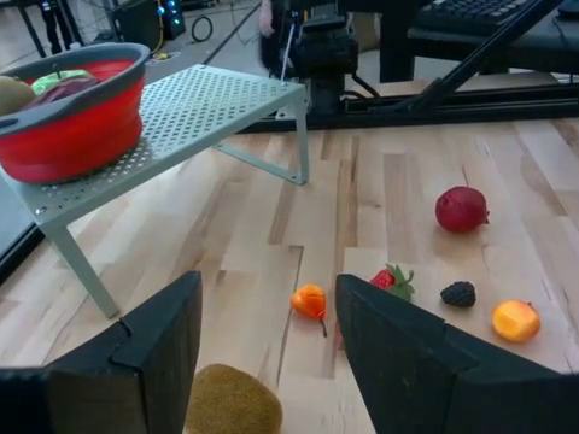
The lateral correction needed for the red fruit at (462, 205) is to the right.
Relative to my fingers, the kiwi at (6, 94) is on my left.
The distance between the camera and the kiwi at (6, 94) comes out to 344 millimeters.
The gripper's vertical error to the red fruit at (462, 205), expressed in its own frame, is 62 millimeters down.
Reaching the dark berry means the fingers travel 182 millimeters to the right, 118 millimeters down and 193 millimeters forward.
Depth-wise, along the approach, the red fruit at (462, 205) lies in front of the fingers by 272 millimeters.
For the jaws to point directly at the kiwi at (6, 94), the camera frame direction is up.
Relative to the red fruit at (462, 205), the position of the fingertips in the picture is lower.
